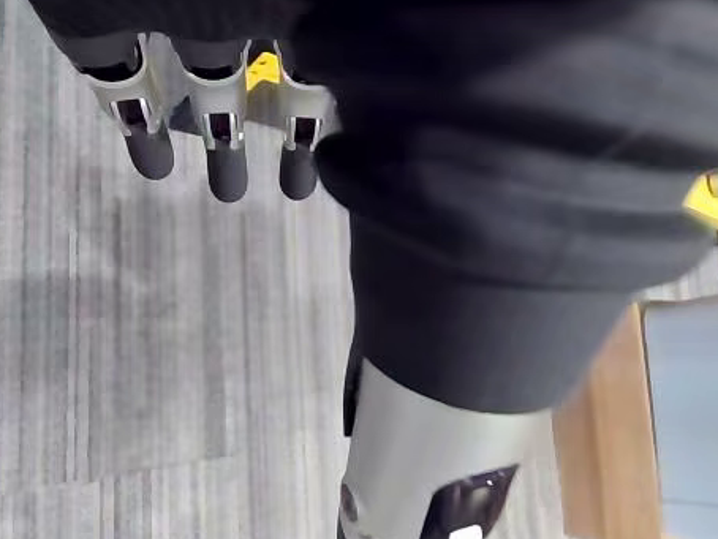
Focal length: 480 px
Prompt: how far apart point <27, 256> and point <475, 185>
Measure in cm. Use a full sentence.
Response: Between point <27, 256> and point <475, 185>, the distance is 63.5 cm.

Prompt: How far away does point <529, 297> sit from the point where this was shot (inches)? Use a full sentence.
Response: From the viewpoint of this photo, point <529, 297> is 2.7 in away.

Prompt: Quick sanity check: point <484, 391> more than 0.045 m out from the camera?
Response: yes

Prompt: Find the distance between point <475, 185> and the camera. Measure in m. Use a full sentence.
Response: The distance from the camera to point <475, 185> is 0.063 m.

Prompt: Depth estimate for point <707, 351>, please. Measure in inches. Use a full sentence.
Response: Measured from the camera, point <707, 351> is 43.1 in away.

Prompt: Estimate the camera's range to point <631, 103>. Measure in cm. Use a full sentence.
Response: Point <631, 103> has a depth from the camera of 5.8 cm.

